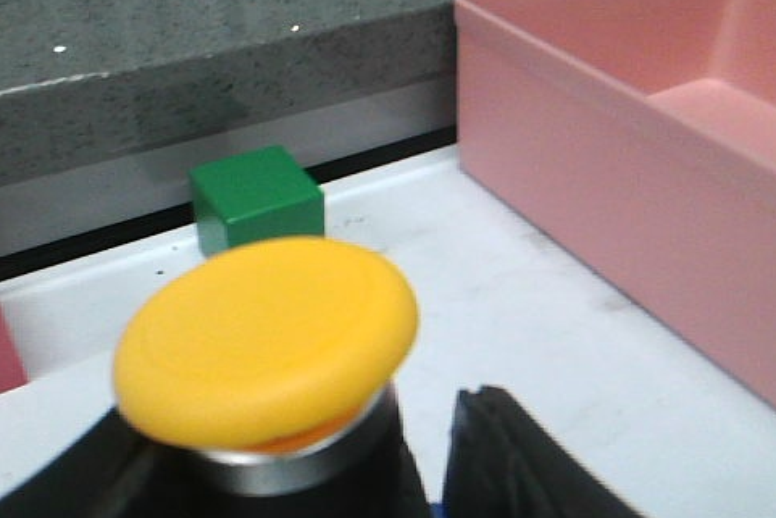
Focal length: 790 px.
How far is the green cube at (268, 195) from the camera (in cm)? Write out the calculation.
Physical size ≈ 5.9 cm
Endpoints: (194, 208), (317, 187)
Size in the image = √((317 - 194)² + (208 - 187)²) = 125 px
Depth = focal length × physical size / size in the image = 790 × 5.9 / 125 = 37.3 cm
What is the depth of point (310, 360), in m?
0.09
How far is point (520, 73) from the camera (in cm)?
37.3
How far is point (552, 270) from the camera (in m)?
0.39
